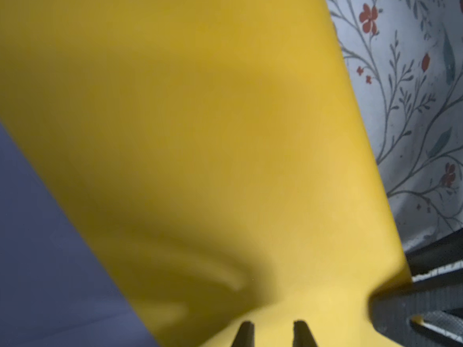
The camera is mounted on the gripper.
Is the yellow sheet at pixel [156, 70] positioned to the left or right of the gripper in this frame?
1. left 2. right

1. left

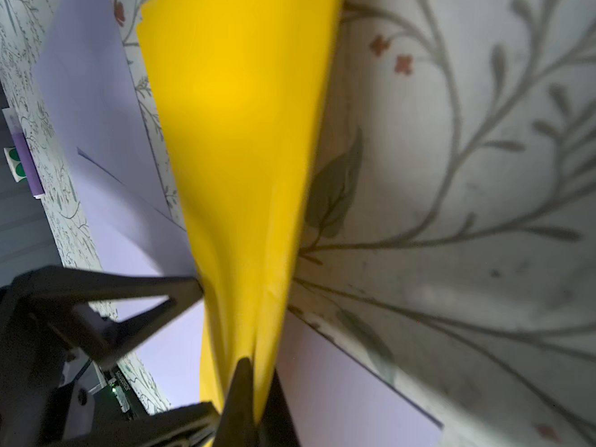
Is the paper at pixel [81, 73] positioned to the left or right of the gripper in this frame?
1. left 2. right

1. left

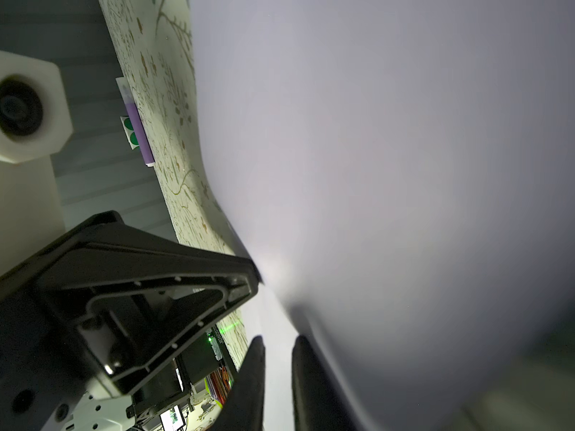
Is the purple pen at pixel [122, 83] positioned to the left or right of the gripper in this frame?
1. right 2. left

2. left

